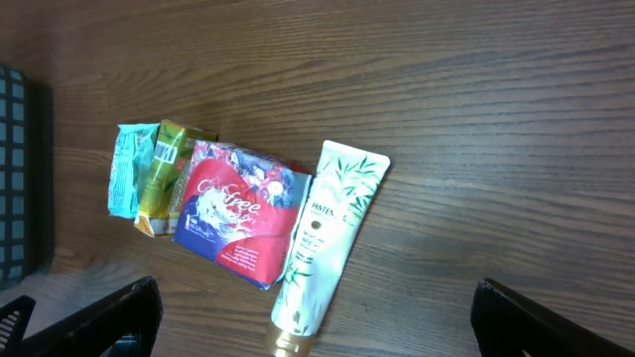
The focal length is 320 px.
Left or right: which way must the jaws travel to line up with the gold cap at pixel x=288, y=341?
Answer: Left
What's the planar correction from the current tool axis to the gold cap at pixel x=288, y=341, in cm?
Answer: 2.5 centimeters left; 19.0 centimeters down
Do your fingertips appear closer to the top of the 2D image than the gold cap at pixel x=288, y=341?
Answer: Yes
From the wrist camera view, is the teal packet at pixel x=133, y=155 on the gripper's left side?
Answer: Yes
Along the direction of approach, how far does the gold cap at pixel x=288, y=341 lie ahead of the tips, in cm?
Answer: 13.5 centimeters
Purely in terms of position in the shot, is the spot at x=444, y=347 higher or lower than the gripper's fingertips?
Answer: Lower
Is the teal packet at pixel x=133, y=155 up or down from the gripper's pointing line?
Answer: Down
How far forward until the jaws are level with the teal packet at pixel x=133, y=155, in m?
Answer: 0.329 meters
